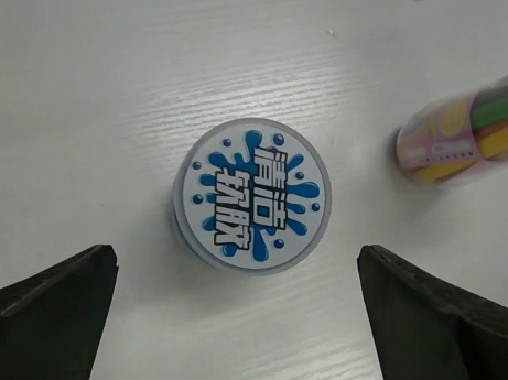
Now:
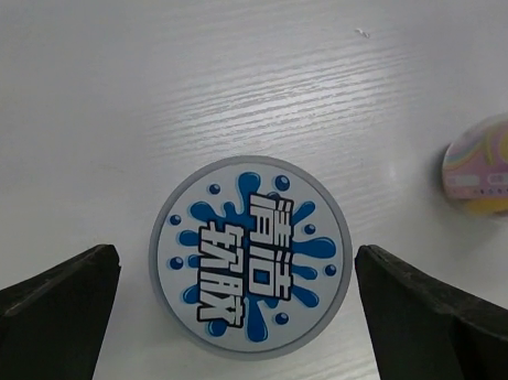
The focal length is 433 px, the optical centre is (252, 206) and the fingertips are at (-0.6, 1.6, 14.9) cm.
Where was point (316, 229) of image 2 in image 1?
[304, 175]
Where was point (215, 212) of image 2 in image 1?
[228, 160]
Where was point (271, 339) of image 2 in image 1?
[271, 259]
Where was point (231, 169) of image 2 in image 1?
[240, 127]
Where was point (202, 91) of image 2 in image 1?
[198, 77]
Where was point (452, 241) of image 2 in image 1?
[407, 208]
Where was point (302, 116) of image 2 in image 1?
[283, 99]
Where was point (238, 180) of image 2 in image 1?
[245, 136]
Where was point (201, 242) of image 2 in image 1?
[216, 183]
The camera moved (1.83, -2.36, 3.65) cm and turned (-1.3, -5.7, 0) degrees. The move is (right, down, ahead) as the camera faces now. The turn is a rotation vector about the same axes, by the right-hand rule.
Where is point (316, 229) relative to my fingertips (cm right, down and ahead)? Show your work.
In image 1: (304, 175)
Lens distortion: small
Corrected for the turn = (304, 175) rotated by (1.3, 5.7, 0) degrees = (349, 164)
Disparity in y = 164 - 229 = -65 px
Pixels from centre = 164 - 206 = -42 px
Depth = (focal length * move down - pixels from centre * move ahead) / disparity = (433 * (-2.36) - (-42) * 3.65) / (-65) = (-1021.88 - (-153.3)) / (-65) = -868.58 / (-65) = 13.4 cm
Right of the camera = (x - centre x) * depth / focal length = (316 - 252) * 13.4 / 433 = 2.0 cm
Down from the camera = (y - centre y) * depth / focal length = (229 - 206) * 13.4 / 433 = 0.7 cm
From the fingertips = (right, down, depth) - fingertips = (2.0, 0.7, 13.4) - (-0.6, 1.6, 14.9) = (2.6, -0.9, -1.5) cm
Between the fingers? no
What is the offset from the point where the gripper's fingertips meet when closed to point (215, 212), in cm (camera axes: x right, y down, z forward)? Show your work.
In image 1: (228, 160)
Lens distortion: small
Corrected for the turn = (228, 160) rotated by (1.3, 5.7, 0) degrees = (271, 150)
Disparity in y = 150 - 212 = -62 px
Pixels from centre = 150 - 206 = -56 px
Depth = (focal length * move down - pixels from centre * move ahead) / disparity = (433 * (-2.36) - (-56) * 3.65) / (-62) = (-1021.88 - (-204.4)) / (-62) = -817.48 / (-62) = 13.2 cm
Right of the camera = (x - centre x) * depth / focal length = (215 - 252) * 13.2 / 433 = -1.1 cm
Down from the camera = (y - centre y) * depth / focal length = (212 - 206) * 13.2 / 433 = 0.2 cm
From the fingertips = (right, down, depth) - fingertips = (-1.1, 0.2, 13.2) - (-0.6, 1.6, 14.9) = (-0.5, -1.4, -1.7) cm
Between the fingers? no
